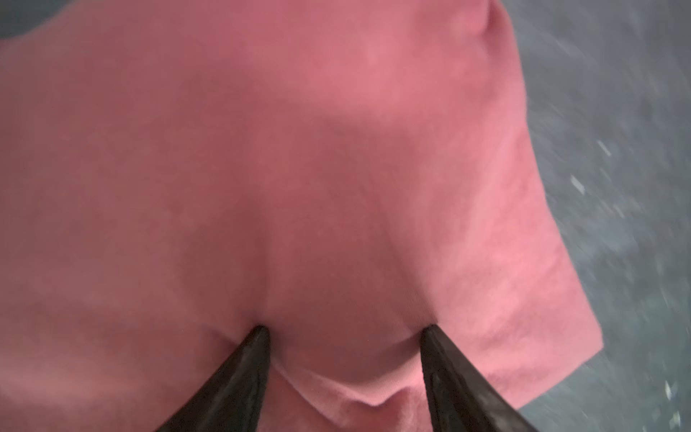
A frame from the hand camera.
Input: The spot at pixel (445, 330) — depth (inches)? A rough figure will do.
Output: 4
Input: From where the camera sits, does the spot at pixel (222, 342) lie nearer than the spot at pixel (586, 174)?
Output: yes
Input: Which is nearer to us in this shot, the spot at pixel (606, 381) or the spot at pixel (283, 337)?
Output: spot at pixel (283, 337)
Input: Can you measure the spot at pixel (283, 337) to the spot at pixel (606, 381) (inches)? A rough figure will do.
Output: 8
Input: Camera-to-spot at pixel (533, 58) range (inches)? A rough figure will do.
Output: 5
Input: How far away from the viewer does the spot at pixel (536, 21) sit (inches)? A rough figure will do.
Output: 5
